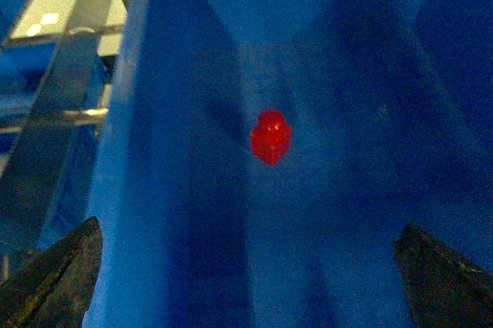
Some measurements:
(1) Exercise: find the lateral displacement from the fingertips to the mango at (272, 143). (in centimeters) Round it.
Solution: can't see any mango
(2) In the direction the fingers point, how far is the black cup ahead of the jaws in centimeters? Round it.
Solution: not in frame
